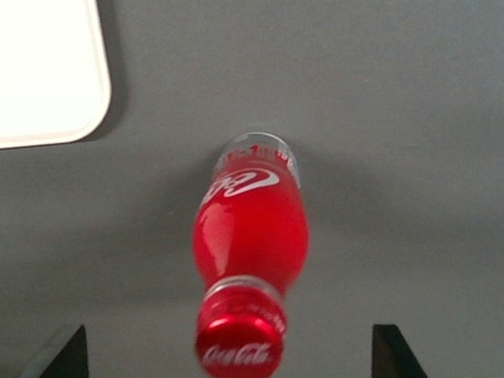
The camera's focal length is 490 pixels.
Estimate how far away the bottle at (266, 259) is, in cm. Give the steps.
True size ≈ 4.4 cm
Endpoints: (195, 259), (305, 259)
Apparent size = 305 - 195 = 110 px
Depth = focal length * true size / apparent size = 490 * 4.4 / 110 = 19.6 cm
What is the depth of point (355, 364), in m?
0.357
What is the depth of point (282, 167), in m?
0.255
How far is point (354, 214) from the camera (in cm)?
32.3
